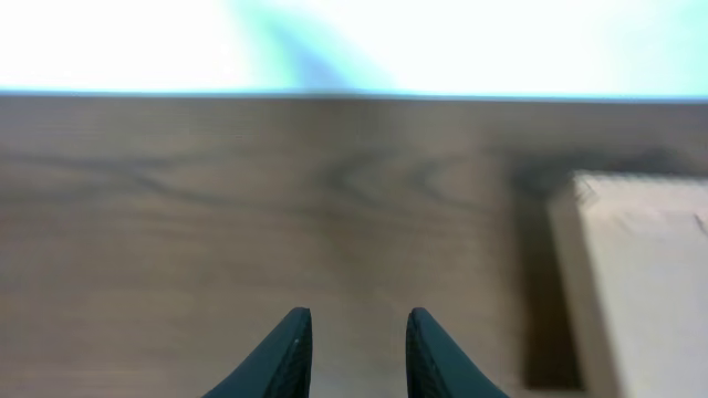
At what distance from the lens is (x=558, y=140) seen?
38.3cm

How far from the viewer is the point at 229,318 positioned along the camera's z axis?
1.017ft

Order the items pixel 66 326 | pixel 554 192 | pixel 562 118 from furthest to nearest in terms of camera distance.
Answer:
pixel 562 118
pixel 554 192
pixel 66 326

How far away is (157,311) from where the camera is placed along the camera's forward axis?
31.0 centimetres

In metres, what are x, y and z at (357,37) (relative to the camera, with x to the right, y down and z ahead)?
(0.001, -0.148, 0.327)

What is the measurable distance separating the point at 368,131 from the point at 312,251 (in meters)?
0.14

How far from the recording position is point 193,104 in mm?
380

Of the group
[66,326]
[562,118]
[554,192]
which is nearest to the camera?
[66,326]

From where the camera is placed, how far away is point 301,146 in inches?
14.50

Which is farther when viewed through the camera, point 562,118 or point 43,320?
point 562,118

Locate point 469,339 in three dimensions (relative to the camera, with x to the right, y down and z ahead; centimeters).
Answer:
(9.8, 12.2, 31.2)

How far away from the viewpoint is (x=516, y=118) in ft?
1.28

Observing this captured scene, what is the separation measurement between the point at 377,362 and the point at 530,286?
155mm

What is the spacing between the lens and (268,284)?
0.32 meters

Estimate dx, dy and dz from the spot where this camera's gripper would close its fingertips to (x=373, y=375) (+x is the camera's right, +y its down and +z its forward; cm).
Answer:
(1.4, 11.3, 20.4)

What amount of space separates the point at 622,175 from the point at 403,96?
0.800 ft

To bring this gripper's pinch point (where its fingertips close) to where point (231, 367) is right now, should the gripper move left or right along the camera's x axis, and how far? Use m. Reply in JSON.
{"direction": "left", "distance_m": 0.103}

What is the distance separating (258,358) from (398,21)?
1.022 feet

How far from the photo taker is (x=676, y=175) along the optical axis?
373 millimetres

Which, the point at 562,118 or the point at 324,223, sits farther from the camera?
the point at 562,118

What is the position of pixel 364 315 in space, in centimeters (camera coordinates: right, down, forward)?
(0.6, 10.2, 31.5)

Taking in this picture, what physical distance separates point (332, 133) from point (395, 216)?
109mm

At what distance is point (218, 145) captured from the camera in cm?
36.5

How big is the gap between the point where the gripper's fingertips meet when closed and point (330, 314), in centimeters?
23.0

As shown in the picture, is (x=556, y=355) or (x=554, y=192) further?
(x=554, y=192)

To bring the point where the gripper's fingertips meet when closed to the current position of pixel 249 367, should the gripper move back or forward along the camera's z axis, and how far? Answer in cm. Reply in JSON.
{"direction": "back", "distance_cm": 3.2}

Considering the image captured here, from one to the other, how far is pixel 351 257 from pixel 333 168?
0.298 feet
